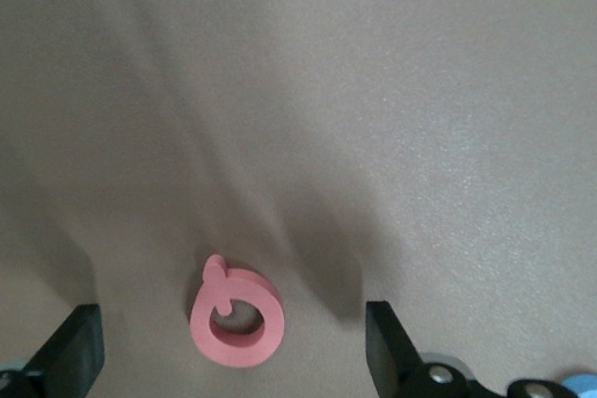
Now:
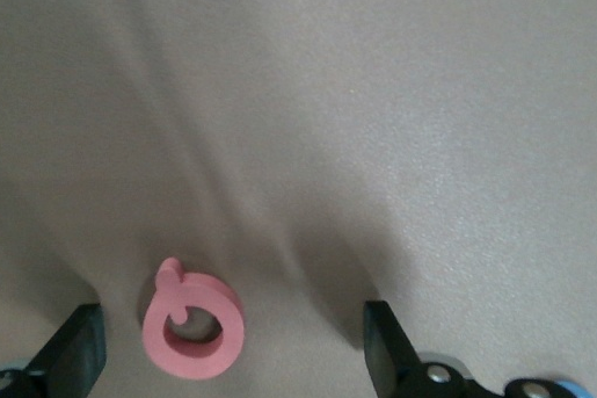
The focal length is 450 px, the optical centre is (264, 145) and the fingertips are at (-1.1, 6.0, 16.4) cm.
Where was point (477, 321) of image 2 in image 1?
[503, 316]
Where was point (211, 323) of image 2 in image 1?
[253, 315]
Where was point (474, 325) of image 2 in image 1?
[501, 319]
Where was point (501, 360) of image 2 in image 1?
[528, 353]
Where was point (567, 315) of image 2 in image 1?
[592, 310]
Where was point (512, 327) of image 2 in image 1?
[539, 322]
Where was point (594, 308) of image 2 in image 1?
out of view
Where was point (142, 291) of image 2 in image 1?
[189, 285]
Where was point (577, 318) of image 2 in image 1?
out of view
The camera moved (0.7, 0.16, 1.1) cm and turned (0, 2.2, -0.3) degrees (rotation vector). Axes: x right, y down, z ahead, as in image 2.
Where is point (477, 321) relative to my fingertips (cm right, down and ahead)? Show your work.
In image 1: (503, 316)
Lens distortion: small
Without the rotation = (503, 316) rotated by (0, -2.2, 0.3) degrees = (480, 314)
Shift in y = 314 - 321 = -7 px, too small to triangulate
Estimated depth ~ 14.6 cm
Right of the camera = (x - centre x) * depth / focal length = (477 - 264) * 14.6 / 450 = 6.9 cm
Down from the camera = (y - centre y) * depth / focal length = (321 - 145) * 14.6 / 450 = 5.7 cm
From the fingertips = (right, down, depth) - fingertips = (6.9, 5.7, 14.6) - (-1.1, 6.0, 16.4) = (8.0, -0.3, -1.8) cm
Is that point where the fingertips would close? no
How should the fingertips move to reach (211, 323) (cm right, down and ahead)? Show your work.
In image 1: (253, 315)
Lens distortion: small
Without the rotation = (253, 315) rotated by (0, -2.2, 0.3) degrees = (235, 315)
Shift in x = 235 - 211 = 24 px
Pixels from centre = 235 - 264 = -29 px
Depth = (focal length * move right - pixels from centre * move ahead) / shift = (450 * 0.7 - (-29) * 1.1) / 24 = (315 - (-31.9)) / 24 = 346.9 / 24 = 14.5 cm
Right of the camera = (x - centre x) * depth / focal length = (211 - 264) * 14.5 / 450 = -1.7 cm
Down from the camera = (y - centre y) * depth / focal length = (323 - 145) * 14.5 / 450 = 5.7 cm
From the fingertips = (right, down, depth) - fingertips = (-1.7, 5.7, 14.5) - (-1.1, 6.0, 16.4) = (-0.6, -0.3, -1.9) cm
Is that point where the fingertips would close? yes
